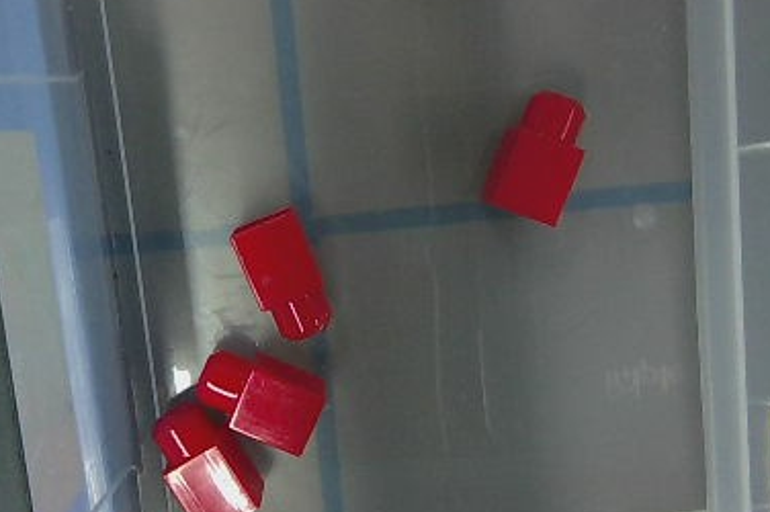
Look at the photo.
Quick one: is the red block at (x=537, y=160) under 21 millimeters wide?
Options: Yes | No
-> No
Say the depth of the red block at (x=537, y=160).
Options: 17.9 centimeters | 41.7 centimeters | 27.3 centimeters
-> 41.7 centimeters
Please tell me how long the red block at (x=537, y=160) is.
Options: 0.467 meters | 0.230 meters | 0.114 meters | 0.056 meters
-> 0.056 meters
